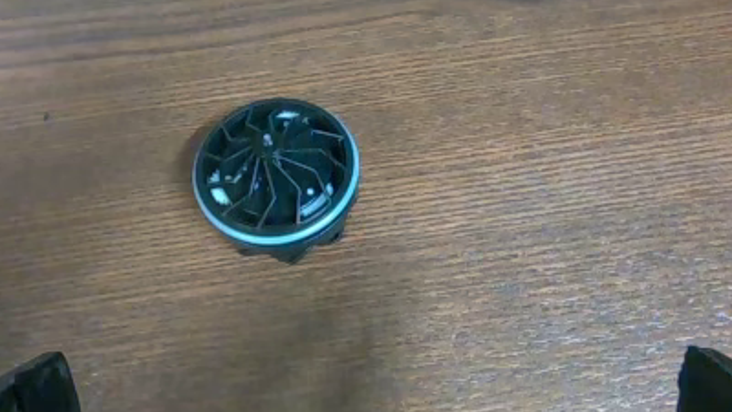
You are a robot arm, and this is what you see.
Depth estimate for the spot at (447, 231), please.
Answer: Roughly 7.9 in
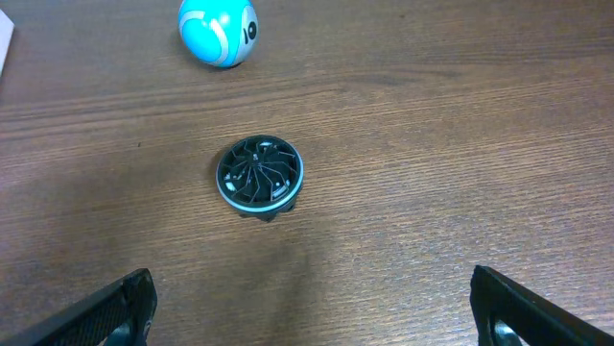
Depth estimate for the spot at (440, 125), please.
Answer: Roughly 9.0 in
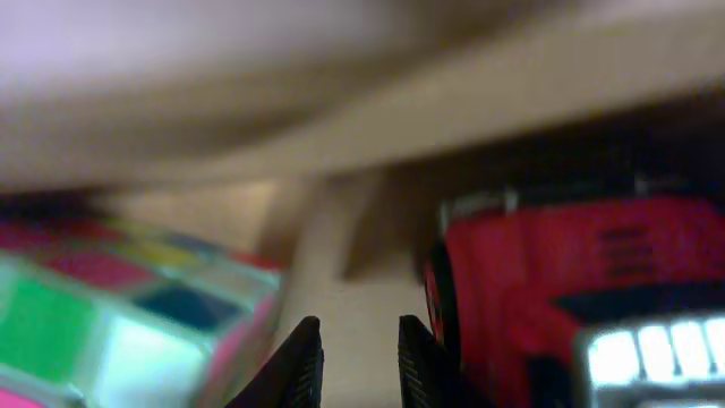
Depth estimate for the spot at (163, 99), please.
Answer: Roughly 4.8 in
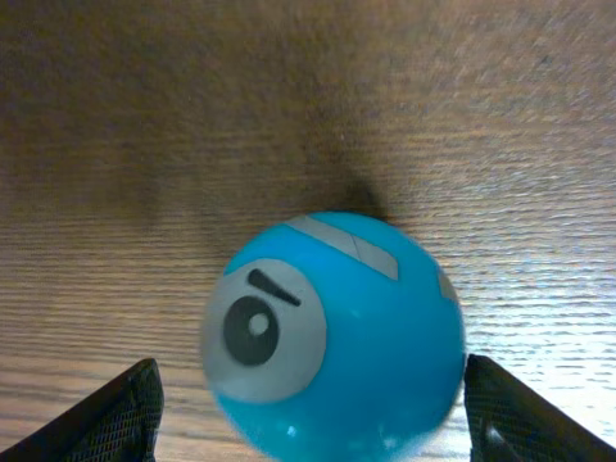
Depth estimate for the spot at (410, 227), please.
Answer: Roughly 4.8 in
